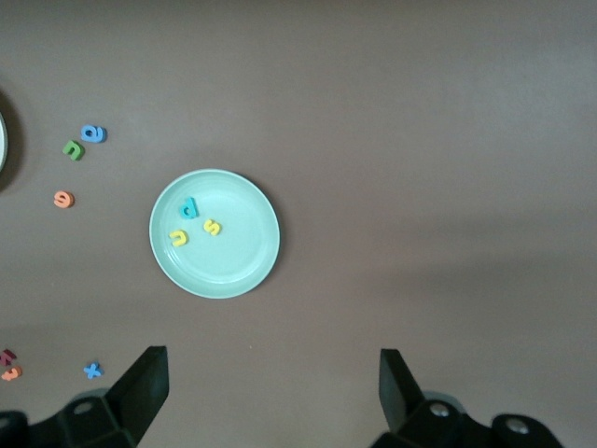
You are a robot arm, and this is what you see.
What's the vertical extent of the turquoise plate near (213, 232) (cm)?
Around 2.0 cm

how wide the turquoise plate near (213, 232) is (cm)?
Around 19.9 cm

